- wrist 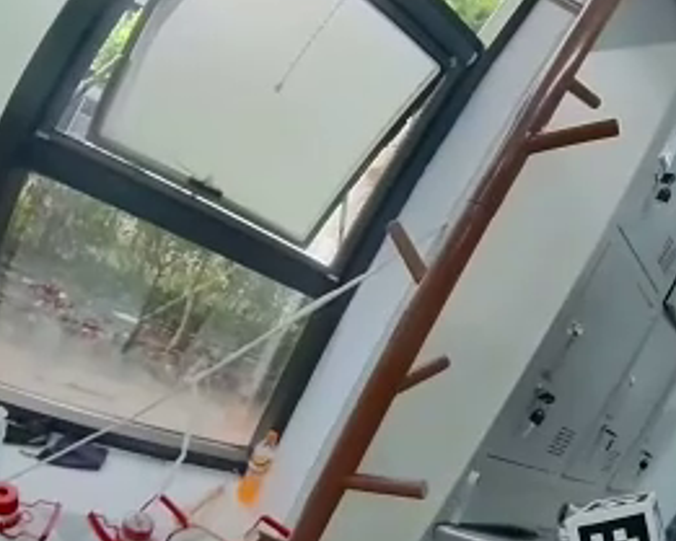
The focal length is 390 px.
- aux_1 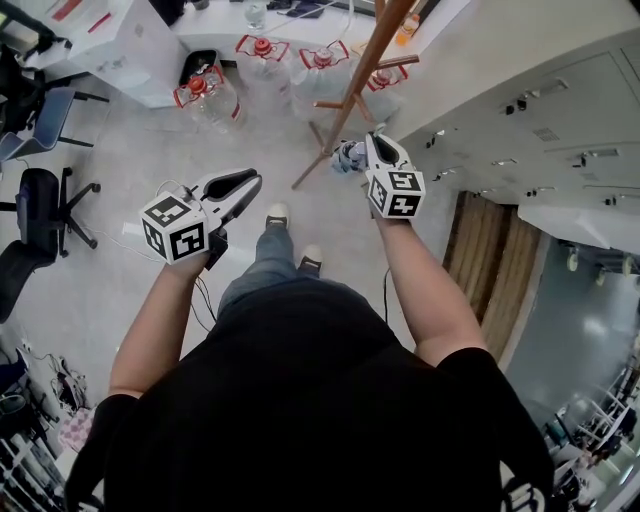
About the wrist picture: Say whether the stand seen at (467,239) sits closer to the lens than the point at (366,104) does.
yes

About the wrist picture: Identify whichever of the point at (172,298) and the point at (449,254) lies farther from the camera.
point at (172,298)

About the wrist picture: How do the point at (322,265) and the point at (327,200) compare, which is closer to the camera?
point at (322,265)

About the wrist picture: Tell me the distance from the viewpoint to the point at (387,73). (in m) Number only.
1.38

